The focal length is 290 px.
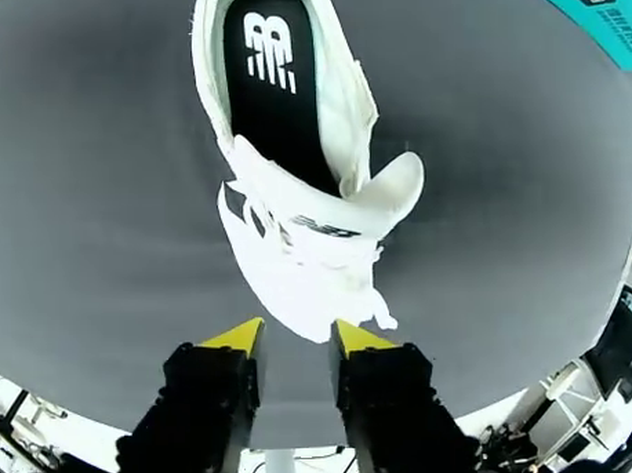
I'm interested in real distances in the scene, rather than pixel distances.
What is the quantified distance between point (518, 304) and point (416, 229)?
0.227 m

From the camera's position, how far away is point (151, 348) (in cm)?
26.7

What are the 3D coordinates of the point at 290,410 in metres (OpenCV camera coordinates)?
(-0.029, 0.225, 0.325)

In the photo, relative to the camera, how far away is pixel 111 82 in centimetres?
17.3

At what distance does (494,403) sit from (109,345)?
0.652m

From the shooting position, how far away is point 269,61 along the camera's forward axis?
0.158 metres

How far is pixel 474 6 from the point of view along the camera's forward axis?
187 mm

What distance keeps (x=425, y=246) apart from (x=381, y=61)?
6.78 inches

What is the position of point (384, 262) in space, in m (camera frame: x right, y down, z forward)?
(0.064, 0.025, 0.265)

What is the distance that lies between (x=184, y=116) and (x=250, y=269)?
0.130 meters

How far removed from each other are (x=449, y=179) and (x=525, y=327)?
30.3cm

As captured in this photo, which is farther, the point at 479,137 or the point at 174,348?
the point at 174,348

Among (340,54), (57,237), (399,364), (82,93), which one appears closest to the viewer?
(399,364)

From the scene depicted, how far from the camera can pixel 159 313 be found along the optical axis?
253 millimetres

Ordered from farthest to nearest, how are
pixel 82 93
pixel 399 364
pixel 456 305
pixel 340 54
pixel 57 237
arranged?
pixel 456 305
pixel 57 237
pixel 82 93
pixel 340 54
pixel 399 364

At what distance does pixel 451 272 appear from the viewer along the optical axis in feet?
0.928

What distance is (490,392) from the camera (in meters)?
0.402

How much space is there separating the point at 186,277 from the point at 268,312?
0.082 metres

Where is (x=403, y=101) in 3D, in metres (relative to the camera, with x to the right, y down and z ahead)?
(0.075, -0.111, 0.216)

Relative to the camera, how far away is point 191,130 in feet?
0.658

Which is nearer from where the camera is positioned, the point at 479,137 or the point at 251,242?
the point at 251,242

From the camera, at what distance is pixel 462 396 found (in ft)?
1.257

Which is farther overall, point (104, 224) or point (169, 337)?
point (169, 337)
